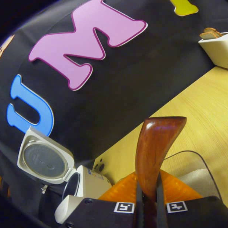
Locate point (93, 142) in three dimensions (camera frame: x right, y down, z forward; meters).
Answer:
(-0.111, 0.163, 0.588)

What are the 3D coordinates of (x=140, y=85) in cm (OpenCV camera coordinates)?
(10.4, -13.7, 46.3)

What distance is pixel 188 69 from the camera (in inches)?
16.53

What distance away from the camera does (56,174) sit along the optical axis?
1.299 feet

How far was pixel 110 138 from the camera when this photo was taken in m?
0.584

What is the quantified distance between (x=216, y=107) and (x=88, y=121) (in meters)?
0.509

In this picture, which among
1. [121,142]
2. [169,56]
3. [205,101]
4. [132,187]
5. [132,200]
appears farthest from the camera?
[121,142]

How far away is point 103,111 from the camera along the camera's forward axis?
1.678 ft

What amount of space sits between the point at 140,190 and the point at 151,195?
0.045ft

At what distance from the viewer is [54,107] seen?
1.592 feet

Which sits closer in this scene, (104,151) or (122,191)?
(122,191)

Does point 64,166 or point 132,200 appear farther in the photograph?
point 64,166

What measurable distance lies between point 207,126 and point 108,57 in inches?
16.62

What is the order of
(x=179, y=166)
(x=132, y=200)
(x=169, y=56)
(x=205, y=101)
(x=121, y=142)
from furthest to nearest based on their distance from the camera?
1. (x=121, y=142)
2. (x=169, y=56)
3. (x=205, y=101)
4. (x=179, y=166)
5. (x=132, y=200)

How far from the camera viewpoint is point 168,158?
287mm

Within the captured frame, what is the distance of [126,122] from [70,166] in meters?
0.335

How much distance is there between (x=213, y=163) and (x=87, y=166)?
686 millimetres

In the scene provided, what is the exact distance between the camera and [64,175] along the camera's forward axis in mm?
407

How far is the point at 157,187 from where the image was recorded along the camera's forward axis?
0.089m

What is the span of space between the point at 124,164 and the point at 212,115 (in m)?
0.395

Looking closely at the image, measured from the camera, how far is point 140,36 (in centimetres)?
34.6

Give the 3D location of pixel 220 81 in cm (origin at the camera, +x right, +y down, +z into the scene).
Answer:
(39.3, -15.7, 29.6)

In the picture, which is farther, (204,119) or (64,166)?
(64,166)
